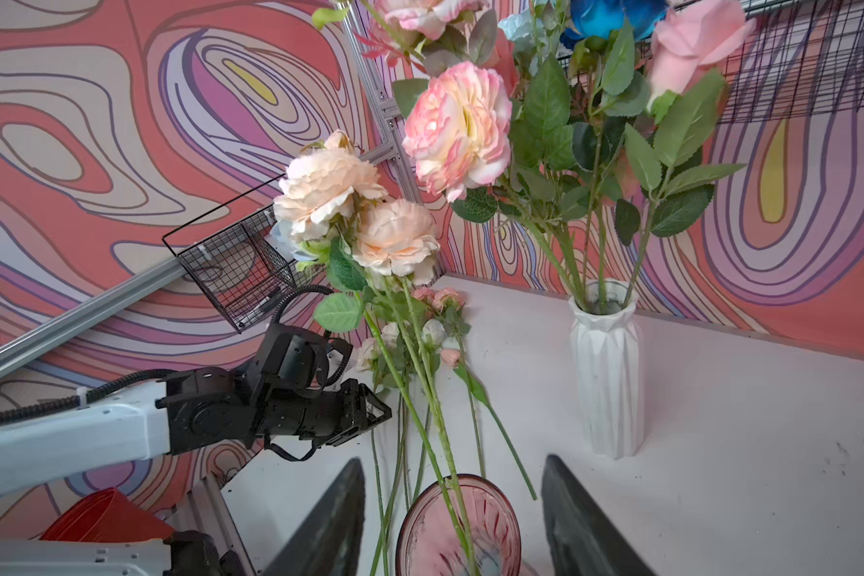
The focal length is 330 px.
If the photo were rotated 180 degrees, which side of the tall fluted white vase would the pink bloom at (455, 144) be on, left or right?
right
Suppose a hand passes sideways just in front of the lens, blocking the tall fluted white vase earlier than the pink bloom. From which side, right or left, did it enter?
right
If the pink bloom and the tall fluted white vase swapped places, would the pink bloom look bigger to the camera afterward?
no
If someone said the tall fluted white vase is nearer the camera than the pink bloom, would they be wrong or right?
wrong
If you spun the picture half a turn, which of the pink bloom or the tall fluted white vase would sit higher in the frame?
the tall fluted white vase
